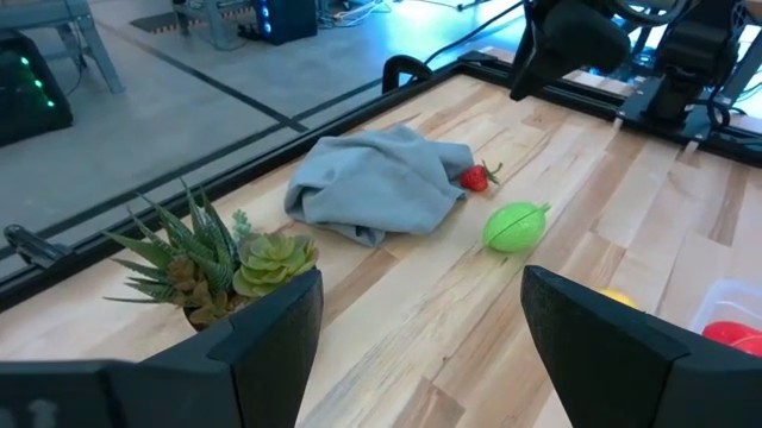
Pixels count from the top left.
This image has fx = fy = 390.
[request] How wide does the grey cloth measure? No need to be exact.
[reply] roughly 19 centimetres
